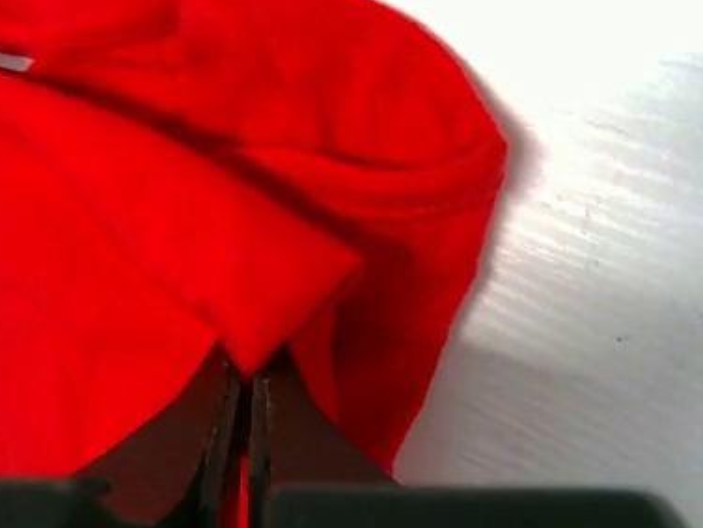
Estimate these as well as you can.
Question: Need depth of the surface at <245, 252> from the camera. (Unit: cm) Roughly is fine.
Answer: Close to 15 centimeters.

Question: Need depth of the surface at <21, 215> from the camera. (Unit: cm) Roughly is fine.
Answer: Close to 19 centimeters.

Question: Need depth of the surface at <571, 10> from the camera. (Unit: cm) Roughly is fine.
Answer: Close to 14 centimeters.

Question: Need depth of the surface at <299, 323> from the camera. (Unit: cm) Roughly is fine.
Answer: Close to 14 centimeters.

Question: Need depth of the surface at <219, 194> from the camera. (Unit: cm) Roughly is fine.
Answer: Close to 16 centimeters.

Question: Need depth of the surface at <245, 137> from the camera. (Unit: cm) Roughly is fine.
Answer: Close to 17 centimeters.

